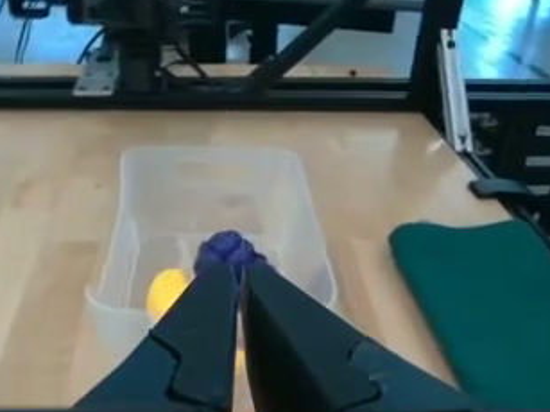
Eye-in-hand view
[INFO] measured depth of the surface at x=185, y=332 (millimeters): 75
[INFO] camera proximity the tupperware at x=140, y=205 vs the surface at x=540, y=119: tupperware at x=140, y=205
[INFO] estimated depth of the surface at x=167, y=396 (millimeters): 60
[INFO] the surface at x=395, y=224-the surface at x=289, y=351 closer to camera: surface at x=289, y=351
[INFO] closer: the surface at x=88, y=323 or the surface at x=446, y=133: surface at x=88, y=323
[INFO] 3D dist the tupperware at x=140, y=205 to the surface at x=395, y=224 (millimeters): 226
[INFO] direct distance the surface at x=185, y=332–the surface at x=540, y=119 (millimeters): 793
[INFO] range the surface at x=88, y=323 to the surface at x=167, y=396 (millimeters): 358
